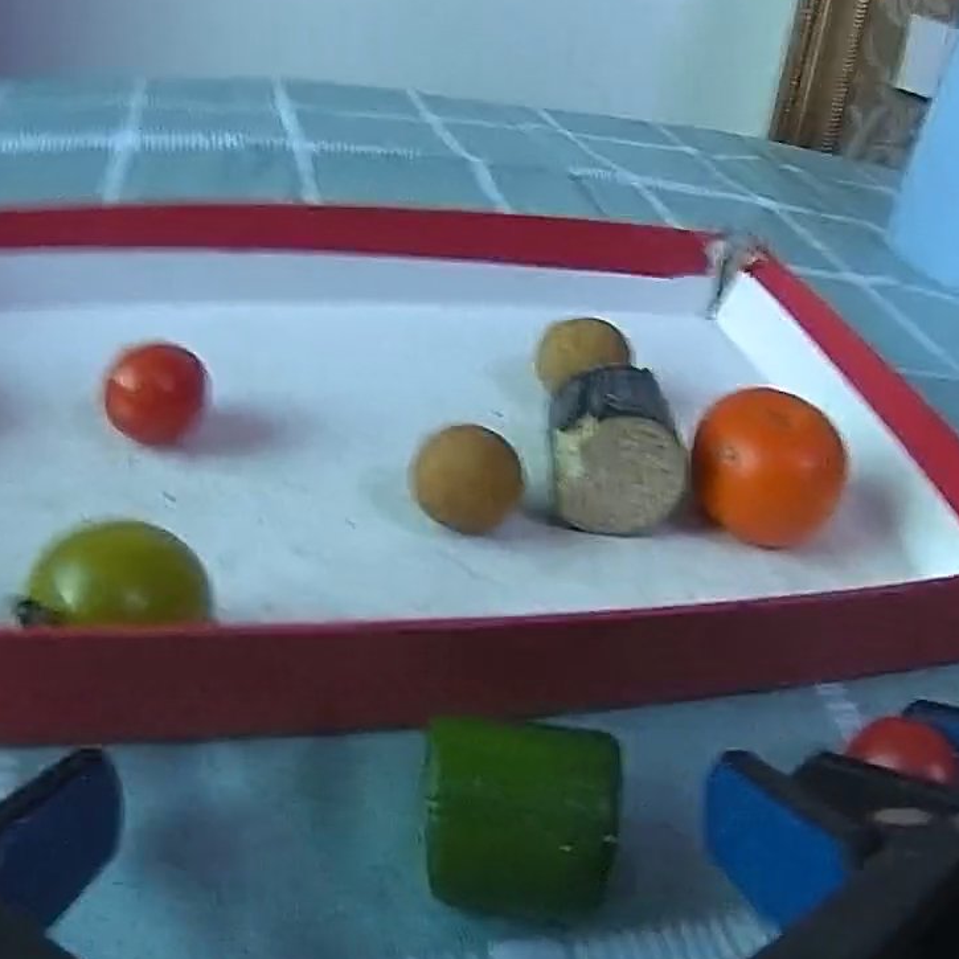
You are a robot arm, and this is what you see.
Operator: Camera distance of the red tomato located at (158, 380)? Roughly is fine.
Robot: roughly 24cm
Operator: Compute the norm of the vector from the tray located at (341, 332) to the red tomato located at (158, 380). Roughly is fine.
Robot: roughly 9cm
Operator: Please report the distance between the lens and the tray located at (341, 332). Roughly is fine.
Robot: roughly 31cm
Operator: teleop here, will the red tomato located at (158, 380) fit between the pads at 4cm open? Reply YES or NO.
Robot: YES
